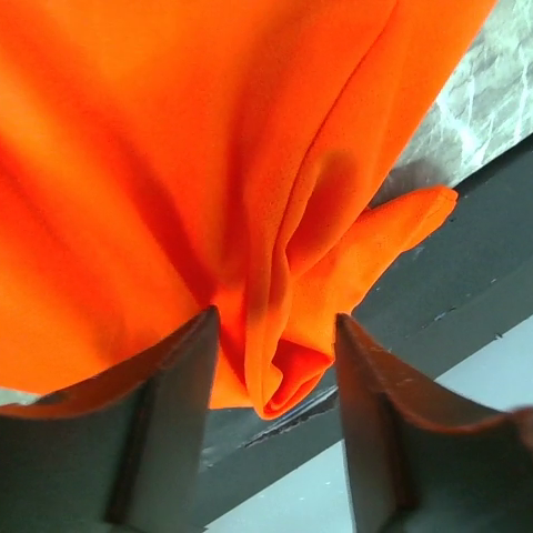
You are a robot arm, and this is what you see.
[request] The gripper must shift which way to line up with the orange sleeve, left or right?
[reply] left
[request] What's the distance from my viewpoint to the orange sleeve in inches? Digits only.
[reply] 5.3
